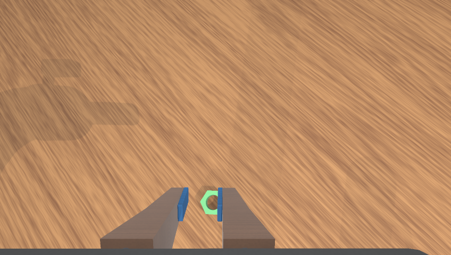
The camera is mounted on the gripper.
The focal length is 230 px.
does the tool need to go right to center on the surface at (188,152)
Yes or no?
No.
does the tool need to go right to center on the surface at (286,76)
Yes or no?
Yes.
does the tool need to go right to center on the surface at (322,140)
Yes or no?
Yes.
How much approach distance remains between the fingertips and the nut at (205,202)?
9.6 in.
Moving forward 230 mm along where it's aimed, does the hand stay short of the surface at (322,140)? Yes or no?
Yes.
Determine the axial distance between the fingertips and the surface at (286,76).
14.5 in.
